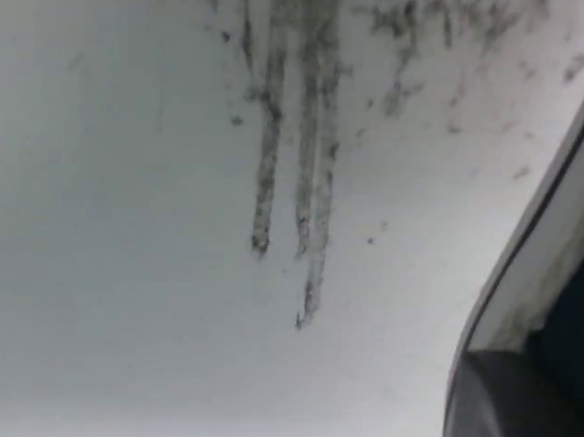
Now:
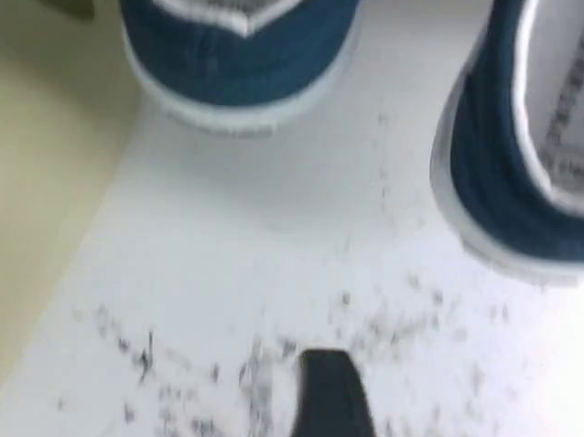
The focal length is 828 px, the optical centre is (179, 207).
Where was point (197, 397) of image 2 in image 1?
out of view
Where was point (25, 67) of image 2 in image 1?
out of view
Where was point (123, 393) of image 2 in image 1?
out of view
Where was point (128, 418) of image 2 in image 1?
out of view
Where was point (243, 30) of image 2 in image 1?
out of view
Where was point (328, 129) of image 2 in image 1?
out of view
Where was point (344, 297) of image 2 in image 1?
out of view
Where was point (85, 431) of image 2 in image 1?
out of view
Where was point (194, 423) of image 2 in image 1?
out of view
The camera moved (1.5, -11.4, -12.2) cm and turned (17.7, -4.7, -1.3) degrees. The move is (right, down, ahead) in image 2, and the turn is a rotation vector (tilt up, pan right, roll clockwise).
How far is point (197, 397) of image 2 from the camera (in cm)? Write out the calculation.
Same point in image 1: out of view, so can't triangulate
Depth ≈ 32.5 cm
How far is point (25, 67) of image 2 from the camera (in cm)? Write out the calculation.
Same point in image 1: out of view, so can't triangulate
Depth ≈ 28.6 cm
